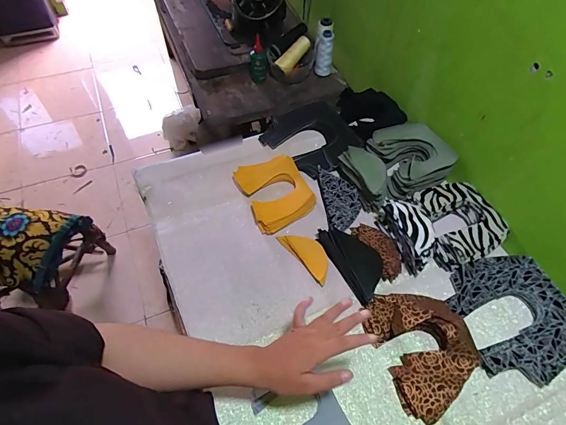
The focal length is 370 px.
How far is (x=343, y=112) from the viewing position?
0.890 m

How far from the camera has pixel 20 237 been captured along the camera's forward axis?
1.131 metres

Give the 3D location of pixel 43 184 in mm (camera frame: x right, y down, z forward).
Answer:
(-1143, -135, 1739)

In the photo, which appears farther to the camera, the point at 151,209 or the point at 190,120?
the point at 190,120

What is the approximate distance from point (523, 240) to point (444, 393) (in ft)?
1.067

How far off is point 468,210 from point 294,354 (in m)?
0.486

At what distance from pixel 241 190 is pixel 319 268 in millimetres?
239

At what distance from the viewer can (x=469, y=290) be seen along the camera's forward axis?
62.3 cm

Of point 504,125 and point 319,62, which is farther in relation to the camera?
point 319,62

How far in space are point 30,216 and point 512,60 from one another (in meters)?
1.354

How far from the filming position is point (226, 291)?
0.644m

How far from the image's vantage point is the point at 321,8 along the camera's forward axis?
108.5 cm

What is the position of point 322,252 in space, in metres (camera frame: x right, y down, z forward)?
(0.073, 0.074, 0.669)

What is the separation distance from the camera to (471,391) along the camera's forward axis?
1.835 feet

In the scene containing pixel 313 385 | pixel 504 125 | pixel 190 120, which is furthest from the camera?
pixel 190 120

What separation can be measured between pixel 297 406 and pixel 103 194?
1505mm

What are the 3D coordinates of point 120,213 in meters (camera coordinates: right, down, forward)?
(-0.743, 0.006, 1.664)

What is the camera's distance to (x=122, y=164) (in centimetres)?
182.5

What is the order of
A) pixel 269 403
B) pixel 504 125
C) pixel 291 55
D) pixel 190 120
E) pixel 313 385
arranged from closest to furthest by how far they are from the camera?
pixel 313 385
pixel 269 403
pixel 504 125
pixel 291 55
pixel 190 120

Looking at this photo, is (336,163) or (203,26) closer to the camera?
(336,163)

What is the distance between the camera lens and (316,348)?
1.423 ft

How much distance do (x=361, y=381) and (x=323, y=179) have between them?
1.262ft

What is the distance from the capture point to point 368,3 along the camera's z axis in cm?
92.8
